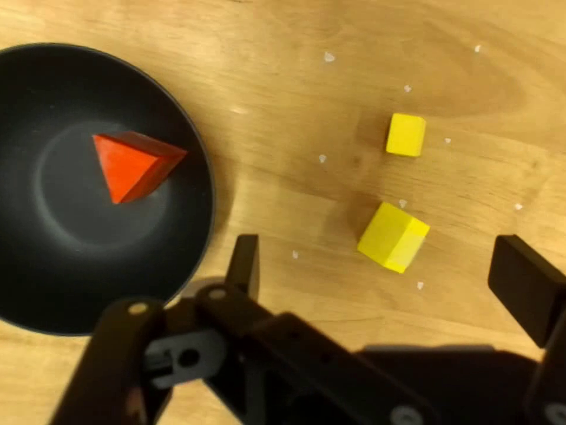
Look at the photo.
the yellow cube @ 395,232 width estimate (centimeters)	4.0
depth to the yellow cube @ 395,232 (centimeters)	30.2
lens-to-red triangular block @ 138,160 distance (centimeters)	26.6
